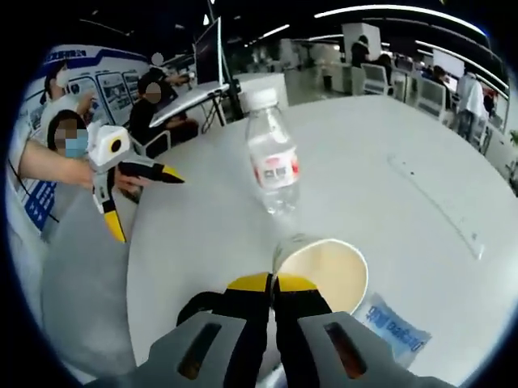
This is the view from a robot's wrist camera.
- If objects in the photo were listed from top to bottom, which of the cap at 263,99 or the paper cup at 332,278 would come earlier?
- The cap
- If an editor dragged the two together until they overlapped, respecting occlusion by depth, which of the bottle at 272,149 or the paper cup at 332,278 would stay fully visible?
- The paper cup
